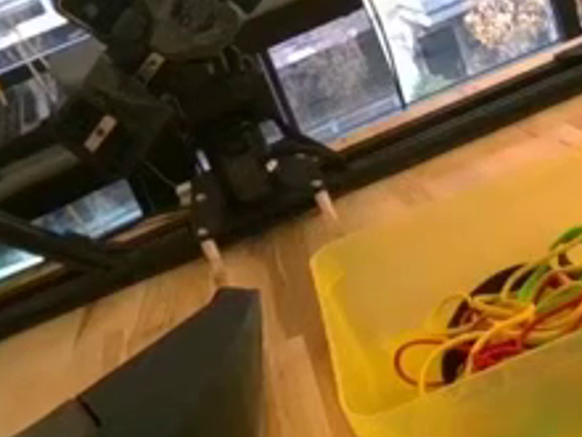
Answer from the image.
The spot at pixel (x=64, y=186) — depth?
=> About 1079 mm
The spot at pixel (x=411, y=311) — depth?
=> About 495 mm
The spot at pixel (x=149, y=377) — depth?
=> About 81 mm
